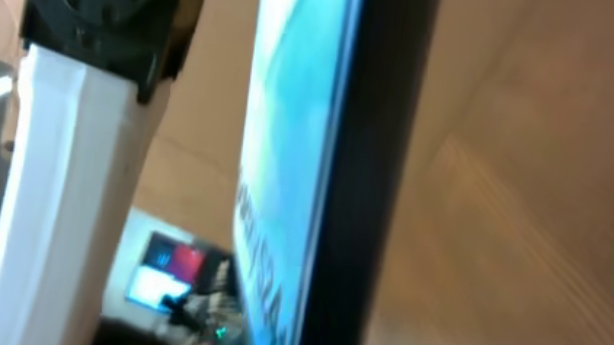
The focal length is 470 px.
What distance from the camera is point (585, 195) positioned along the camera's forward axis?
0.44 metres

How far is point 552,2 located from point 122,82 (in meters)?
0.64

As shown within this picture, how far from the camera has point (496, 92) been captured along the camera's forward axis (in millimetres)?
686

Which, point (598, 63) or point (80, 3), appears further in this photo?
point (598, 63)

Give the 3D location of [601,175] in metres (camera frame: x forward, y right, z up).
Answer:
(0.434, 0.264, -0.003)

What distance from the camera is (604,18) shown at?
543 mm

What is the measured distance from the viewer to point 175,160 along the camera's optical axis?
89.6cm

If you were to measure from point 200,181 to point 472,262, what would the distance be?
21.33 inches

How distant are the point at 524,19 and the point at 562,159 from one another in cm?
30.8

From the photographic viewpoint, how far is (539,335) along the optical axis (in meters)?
0.41

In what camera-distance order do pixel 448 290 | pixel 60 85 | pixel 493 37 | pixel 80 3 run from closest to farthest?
pixel 80 3 < pixel 60 85 < pixel 448 290 < pixel 493 37

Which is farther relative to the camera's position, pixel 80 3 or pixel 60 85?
pixel 60 85

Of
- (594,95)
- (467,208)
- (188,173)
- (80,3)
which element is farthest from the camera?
(188,173)

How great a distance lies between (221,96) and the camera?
83.7 cm

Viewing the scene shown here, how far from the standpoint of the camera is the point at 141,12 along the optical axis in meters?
0.20

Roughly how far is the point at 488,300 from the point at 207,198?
1.908ft

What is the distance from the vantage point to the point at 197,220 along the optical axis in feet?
3.09

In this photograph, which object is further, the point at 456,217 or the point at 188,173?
the point at 188,173

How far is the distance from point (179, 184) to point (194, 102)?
0.17 metres

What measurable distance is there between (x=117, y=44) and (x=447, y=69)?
2.180 feet

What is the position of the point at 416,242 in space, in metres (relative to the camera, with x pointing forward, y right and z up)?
(0.693, 0.159, -0.103)

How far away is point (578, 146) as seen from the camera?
0.48 metres

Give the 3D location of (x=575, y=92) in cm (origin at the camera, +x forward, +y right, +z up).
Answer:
(52.7, 28.9, 8.6)
